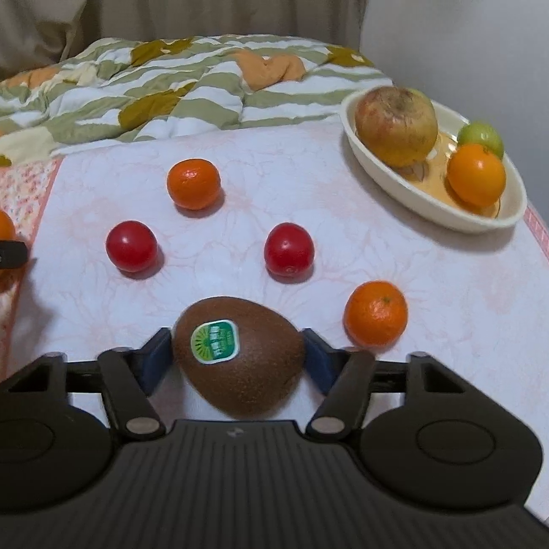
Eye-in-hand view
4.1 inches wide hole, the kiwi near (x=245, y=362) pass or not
Yes
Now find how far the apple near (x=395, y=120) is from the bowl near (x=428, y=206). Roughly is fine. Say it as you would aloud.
Three inches
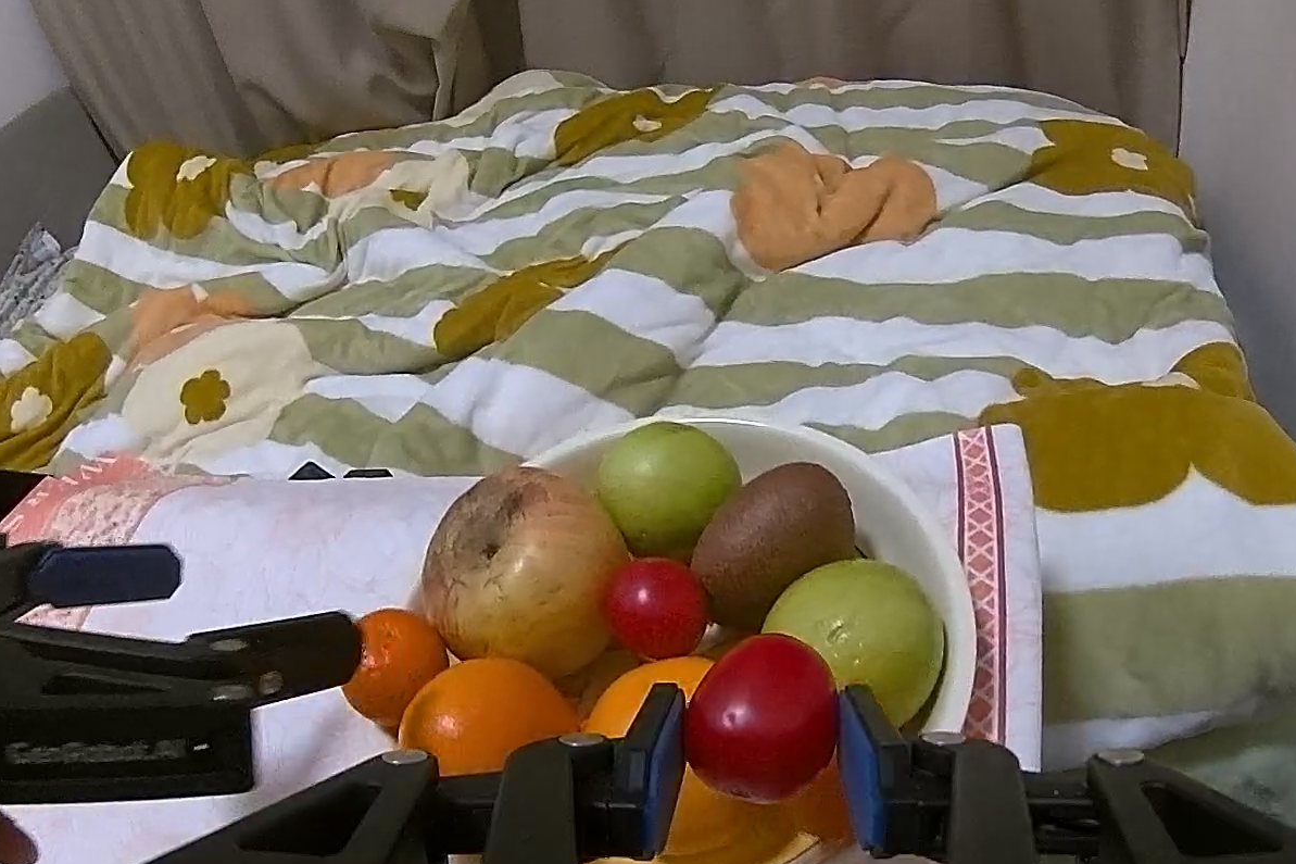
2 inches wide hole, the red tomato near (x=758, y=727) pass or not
Yes
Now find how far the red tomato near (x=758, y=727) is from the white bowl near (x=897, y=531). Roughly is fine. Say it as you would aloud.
Six inches
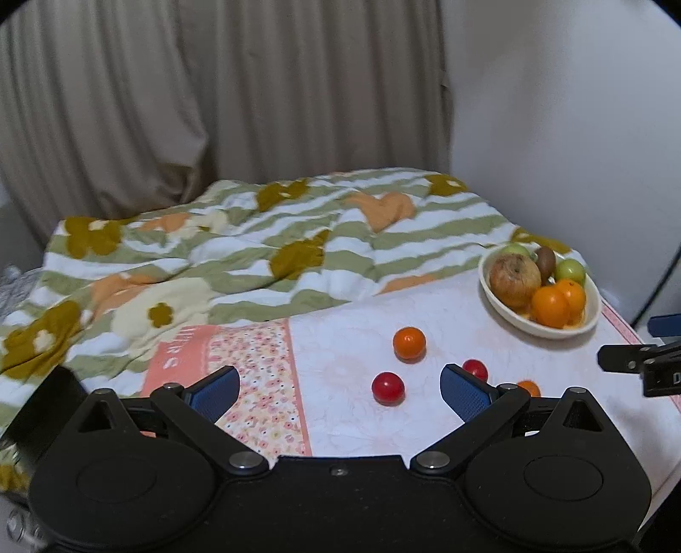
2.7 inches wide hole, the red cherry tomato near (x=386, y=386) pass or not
Yes
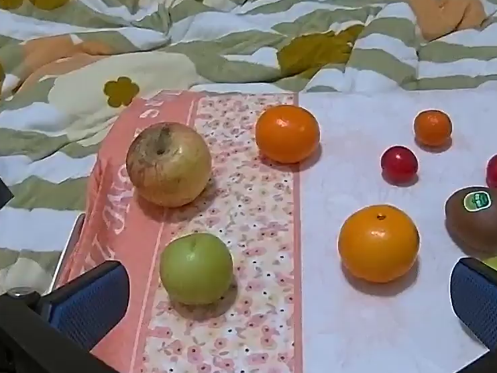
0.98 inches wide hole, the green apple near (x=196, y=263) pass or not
No
